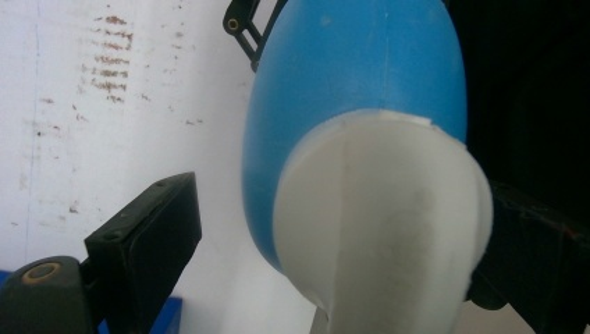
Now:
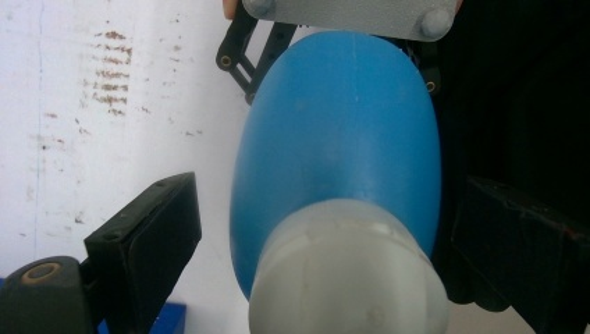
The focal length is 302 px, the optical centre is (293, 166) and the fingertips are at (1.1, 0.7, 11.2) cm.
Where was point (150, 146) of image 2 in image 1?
[150, 135]
